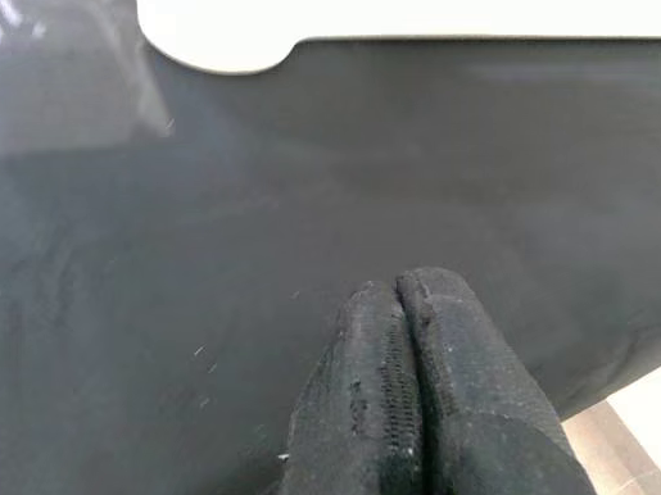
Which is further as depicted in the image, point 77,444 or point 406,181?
point 406,181

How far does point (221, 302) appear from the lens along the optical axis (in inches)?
6.68

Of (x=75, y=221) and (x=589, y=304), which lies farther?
(x=589, y=304)

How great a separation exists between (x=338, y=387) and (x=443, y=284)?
1.13 inches

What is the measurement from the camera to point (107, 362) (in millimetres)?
151

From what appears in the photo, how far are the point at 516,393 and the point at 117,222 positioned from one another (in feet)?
0.476

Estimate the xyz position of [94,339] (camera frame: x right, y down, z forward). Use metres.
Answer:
(-0.067, 0.026, 0.153)

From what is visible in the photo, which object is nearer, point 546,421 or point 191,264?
point 546,421

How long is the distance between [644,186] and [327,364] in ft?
0.796

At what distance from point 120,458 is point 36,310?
4.8 cm

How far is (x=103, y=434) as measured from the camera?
0.468 ft

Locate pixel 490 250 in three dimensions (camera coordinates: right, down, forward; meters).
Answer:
(0.066, 0.002, 0.214)

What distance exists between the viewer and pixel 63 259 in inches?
6.33

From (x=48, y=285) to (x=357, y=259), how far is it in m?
0.099

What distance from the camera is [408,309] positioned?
81mm

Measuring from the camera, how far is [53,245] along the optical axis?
162 millimetres

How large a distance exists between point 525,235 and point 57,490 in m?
0.186

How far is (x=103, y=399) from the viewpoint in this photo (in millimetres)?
146

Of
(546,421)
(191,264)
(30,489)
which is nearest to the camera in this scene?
(546,421)

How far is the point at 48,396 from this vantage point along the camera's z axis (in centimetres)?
14.4

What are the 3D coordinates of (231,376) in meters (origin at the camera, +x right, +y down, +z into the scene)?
(-0.030, 0.039, 0.159)

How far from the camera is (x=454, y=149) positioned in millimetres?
228

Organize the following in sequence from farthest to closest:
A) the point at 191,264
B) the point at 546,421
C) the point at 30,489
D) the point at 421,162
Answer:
the point at 421,162
the point at 191,264
the point at 30,489
the point at 546,421
